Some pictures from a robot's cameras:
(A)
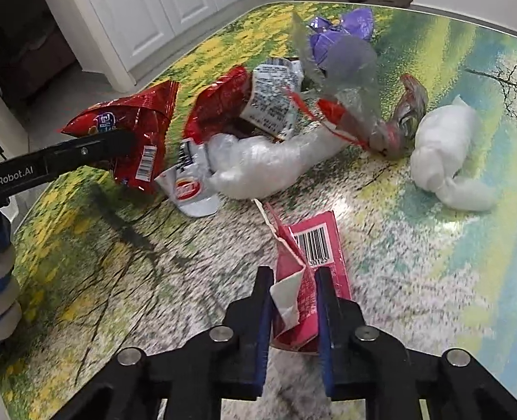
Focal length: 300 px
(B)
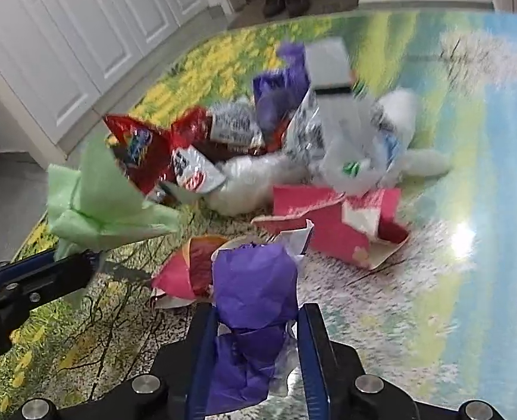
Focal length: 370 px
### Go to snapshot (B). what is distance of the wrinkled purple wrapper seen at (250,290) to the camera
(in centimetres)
~11.8 centimetres

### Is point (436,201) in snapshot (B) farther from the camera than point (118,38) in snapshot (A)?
no

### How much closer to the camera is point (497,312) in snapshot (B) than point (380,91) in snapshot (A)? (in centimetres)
6.3 centimetres

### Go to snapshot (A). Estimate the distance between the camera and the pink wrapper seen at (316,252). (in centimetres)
~13.3 centimetres

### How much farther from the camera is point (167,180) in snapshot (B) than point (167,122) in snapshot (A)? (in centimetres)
6.9 centimetres

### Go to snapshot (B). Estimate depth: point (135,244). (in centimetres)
~26.0 centimetres

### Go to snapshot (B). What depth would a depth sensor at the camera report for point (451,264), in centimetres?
~16.5 centimetres

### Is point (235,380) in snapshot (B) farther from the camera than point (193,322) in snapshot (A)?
no

